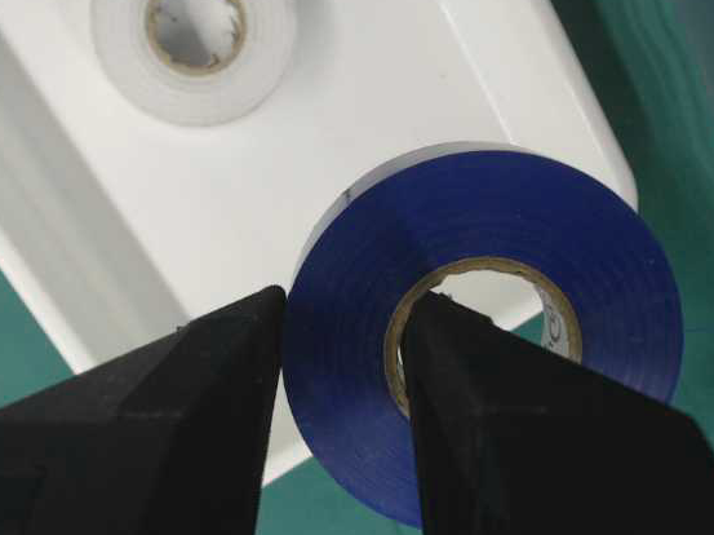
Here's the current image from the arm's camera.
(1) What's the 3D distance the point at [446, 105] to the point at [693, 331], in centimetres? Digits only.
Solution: 16.1
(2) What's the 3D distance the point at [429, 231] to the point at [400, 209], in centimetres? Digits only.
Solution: 0.6
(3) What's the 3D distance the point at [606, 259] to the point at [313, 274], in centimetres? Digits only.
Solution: 5.2
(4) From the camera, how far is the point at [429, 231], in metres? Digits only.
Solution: 0.150
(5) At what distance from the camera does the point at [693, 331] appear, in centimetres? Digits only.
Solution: 41.1
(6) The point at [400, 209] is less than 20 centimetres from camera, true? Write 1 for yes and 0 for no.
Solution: 1
